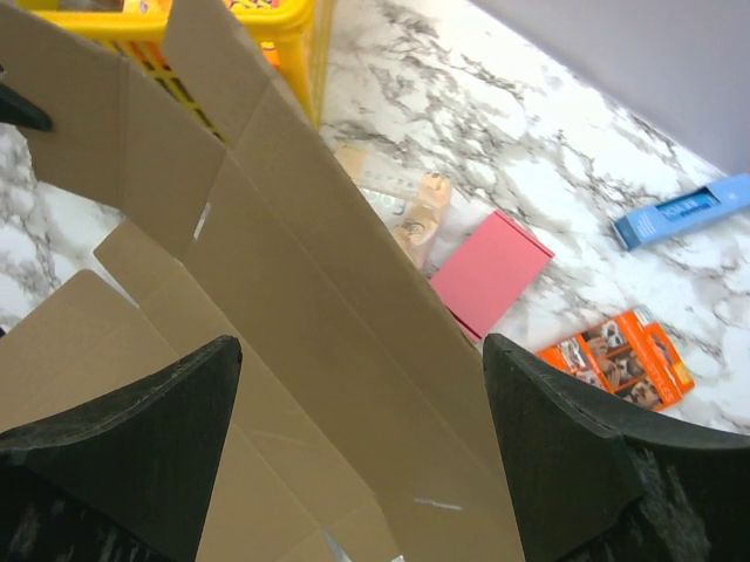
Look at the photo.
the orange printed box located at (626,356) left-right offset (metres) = right 0.257
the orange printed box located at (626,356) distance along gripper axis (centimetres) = 15.7
